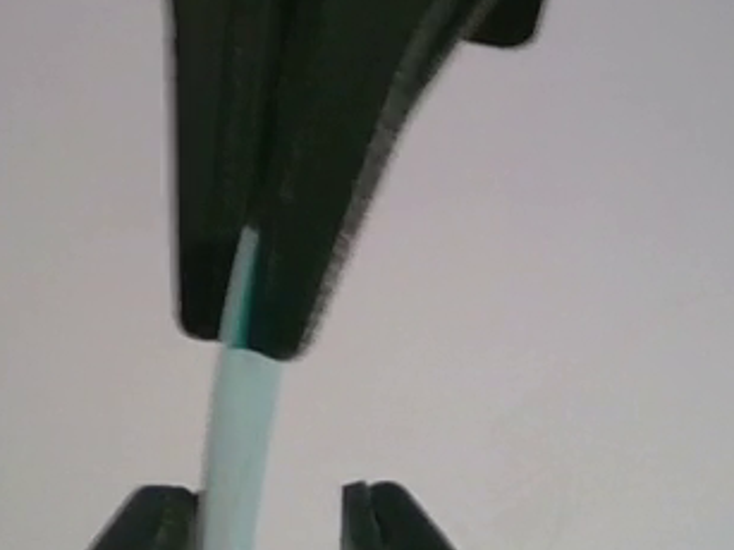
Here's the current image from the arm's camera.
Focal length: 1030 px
Q1. depth from camera for pixel <72, 8>
Answer in millimeters. Tell me briefly.
A1. Roughly 546 millimeters from the viewpoint.

Q2. Say how far pixel <414, 434> is from pixel <163, 515>. Answer in millimeters. Tell me briefly.
A2. Approximately 509 millimeters.

Q3. How far do you reckon pixel <582, 529> is from pixel <326, 87> (millimeters)? Answer in a sentence.
A3. It comes to 558 millimeters.

Q4. From the camera's point of view, is pixel <104, 443> more than 1300 millimeters away?
A4. no

Q5. For this image, is the camera closer to pixel <352, 161> or not, when compared with pixel <414, 434>?
A5. yes

Q6. What's the depth to pixel <163, 515> (millimeters)? Tell me briefly.
A6. Depth: 83 millimeters.

Q7. Measure pixel <352, 161> to pixel <72, 8>, straight line. Answer in millimeters. Tell me briefly.
A7. Estimated: 497 millimeters.

